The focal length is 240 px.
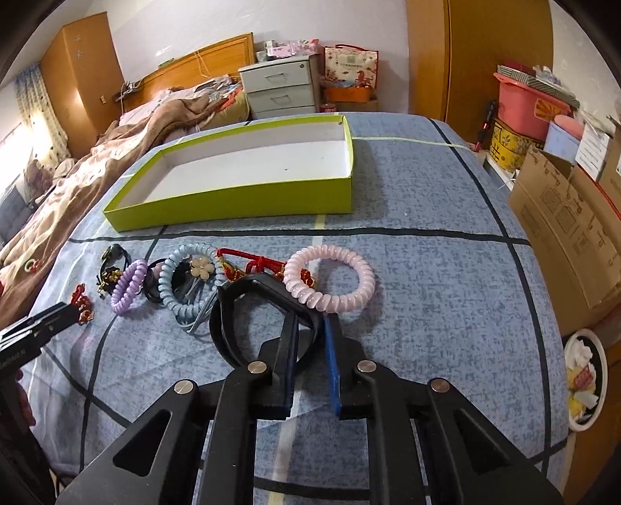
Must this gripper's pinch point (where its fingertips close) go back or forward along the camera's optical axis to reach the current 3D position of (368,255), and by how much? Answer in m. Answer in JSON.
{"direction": "forward", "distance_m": 0.024}

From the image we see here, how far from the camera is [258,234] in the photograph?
0.180 meters

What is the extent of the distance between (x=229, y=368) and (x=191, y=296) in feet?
0.196

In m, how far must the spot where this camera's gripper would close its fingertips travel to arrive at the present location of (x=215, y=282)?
0.068

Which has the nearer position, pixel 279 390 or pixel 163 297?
pixel 279 390

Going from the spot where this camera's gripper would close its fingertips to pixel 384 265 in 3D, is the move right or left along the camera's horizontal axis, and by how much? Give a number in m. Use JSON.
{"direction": "right", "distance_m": 0.047}

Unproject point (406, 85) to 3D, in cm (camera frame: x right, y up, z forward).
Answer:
(68.3, 123.0, 123.9)

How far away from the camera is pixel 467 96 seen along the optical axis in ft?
2.040

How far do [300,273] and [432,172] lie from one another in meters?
0.176

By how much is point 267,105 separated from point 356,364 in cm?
143.5

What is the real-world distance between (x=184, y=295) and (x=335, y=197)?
12.9 centimetres

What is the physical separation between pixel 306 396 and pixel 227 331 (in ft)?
0.178

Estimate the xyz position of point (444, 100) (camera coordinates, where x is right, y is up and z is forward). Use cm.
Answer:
(55.3, 65.6, 69.4)

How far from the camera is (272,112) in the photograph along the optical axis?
117.8 cm

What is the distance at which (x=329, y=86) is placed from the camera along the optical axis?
1.213 meters

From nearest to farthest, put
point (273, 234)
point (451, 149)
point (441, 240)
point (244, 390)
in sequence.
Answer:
point (244, 390) → point (441, 240) → point (273, 234) → point (451, 149)

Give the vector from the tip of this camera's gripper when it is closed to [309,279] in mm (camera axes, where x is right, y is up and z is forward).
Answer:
(0, 25, 14)

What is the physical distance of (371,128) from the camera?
0.285 metres

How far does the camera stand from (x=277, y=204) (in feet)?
0.585

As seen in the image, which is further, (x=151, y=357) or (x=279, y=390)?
(x=151, y=357)

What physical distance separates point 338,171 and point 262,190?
89 millimetres

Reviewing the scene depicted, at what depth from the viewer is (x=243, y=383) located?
0.223 ft

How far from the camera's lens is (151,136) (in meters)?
0.622

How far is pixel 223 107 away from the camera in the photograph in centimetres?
101.9

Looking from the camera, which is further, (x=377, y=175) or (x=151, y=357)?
(x=377, y=175)

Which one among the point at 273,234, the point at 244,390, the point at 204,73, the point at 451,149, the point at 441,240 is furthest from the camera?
the point at 204,73

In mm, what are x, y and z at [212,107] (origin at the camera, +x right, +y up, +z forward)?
(-494, 794, 973)
